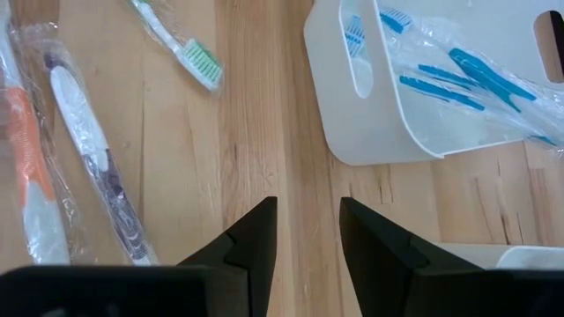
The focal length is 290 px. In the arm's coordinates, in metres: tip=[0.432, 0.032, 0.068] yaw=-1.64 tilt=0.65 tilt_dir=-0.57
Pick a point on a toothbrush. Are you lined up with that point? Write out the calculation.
Toothbrush: at (44, 228)
Going straight down, the gripper lands at: (256, 212)
Offset right in the picture ≈ -0.108 m
Offset up in the picture ≈ -0.008 m
Picture right, in the arm's axes = (cos(yaw), sin(yaw)) = (cos(-1.64), sin(-1.64)) = (-0.069, -0.998)
Picture up, in the arm's axes = (-sin(yaw), cos(yaw)) = (0.998, -0.069)
Move = offset right × picture right + offset up × picture up = -0.108 × (-0.069, -0.998) + (-0.008) × (0.998, -0.069) = (-0.001, 0.108) m
Goal = tip + move = (0.432, 0.032) + (-0.001, 0.108) = (0.431, 0.140) m
Length of the move = √((-0.001)² + 0.108²) = 0.108 m
Lined up (within 0.02 m)? 0.108 ≥ 0.02, so no
